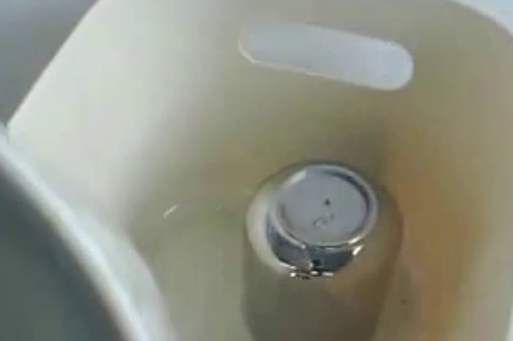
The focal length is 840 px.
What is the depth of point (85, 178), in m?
0.361
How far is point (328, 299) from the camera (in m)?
0.343
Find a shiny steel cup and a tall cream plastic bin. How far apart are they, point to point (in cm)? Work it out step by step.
Shiny steel cup: pixel (323, 228), depth ≈ 33.6 cm
Tall cream plastic bin: pixel (160, 117), depth ≈ 39.5 cm
Gap across the image ≈ 8.4 cm
Depth gap = 39.5 - 33.6 = 5.9 cm
Distance = √(gap across the image² + depth gap²) = √(8.4² + 5.9²) = 10.3 cm
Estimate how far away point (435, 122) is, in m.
0.353
